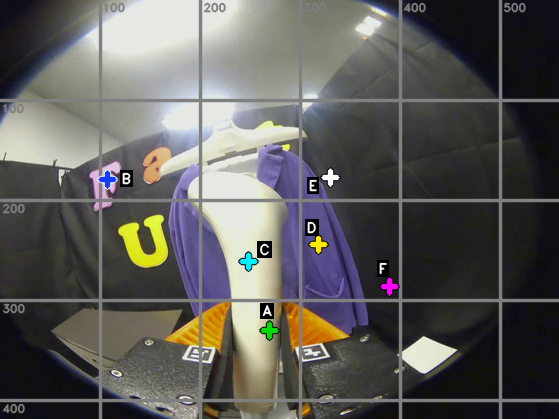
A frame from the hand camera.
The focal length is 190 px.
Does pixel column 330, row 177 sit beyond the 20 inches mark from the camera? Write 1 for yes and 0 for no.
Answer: 1
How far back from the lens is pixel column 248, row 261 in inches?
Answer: about 4.2 inches
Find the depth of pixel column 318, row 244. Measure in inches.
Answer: about 14.1 inches
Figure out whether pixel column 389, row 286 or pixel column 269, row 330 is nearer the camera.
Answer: pixel column 269, row 330
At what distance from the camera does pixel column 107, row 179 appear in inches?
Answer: about 30.8 inches
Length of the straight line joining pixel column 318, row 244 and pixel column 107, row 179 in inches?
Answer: about 47.3 inches
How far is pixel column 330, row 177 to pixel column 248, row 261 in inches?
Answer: about 40.0 inches
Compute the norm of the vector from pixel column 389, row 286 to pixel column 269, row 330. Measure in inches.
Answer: about 33.1 inches
